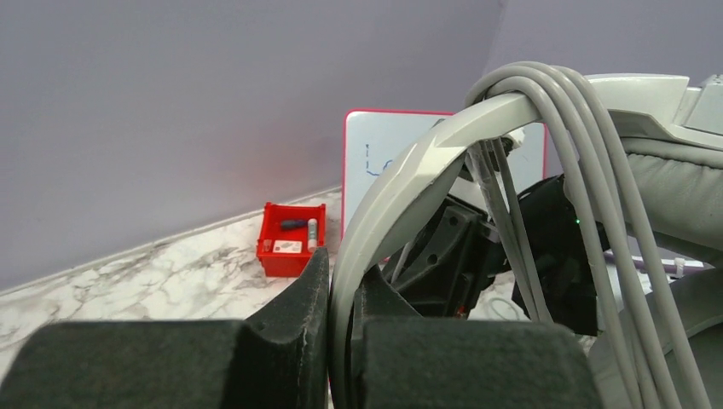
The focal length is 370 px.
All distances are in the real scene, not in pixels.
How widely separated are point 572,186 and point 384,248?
0.058 m

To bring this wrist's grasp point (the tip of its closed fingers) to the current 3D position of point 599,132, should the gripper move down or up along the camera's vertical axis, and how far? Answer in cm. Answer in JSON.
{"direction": "up", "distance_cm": 4.1}

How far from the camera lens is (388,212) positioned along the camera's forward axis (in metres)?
0.104

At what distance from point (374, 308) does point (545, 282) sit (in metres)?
0.300

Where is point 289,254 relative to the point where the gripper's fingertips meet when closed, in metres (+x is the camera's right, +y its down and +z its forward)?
(-0.130, 0.064, 0.524)

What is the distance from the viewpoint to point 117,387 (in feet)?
0.098

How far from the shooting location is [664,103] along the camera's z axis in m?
0.114

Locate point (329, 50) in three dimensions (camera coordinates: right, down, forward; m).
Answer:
(-0.066, -0.297, 0.690)

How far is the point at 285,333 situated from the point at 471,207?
244 millimetres

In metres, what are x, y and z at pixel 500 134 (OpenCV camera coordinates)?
(0.040, -0.022, 0.110)

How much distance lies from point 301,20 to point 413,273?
0.523m

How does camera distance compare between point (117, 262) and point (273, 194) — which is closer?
point (117, 262)

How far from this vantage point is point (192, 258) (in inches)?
28.95

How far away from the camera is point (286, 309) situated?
8.4 centimetres

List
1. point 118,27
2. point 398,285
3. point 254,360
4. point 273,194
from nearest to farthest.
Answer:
1. point 254,360
2. point 398,285
3. point 118,27
4. point 273,194

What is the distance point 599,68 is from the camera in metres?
0.711

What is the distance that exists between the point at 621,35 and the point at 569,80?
2.434 feet

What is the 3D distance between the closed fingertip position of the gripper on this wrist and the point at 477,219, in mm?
160

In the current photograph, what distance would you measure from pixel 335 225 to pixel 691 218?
0.741m

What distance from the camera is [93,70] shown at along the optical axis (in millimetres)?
518

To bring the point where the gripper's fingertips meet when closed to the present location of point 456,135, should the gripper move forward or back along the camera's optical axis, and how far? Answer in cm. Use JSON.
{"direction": "back", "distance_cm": 4.2}

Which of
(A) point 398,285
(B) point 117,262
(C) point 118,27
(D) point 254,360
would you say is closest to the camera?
(D) point 254,360

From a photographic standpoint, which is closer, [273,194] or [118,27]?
[118,27]

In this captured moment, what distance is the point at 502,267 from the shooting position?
0.330m

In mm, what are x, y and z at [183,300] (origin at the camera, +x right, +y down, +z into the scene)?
(-330, 167, 668)

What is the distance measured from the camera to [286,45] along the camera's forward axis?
639 mm

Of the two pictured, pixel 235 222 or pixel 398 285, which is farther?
pixel 235 222
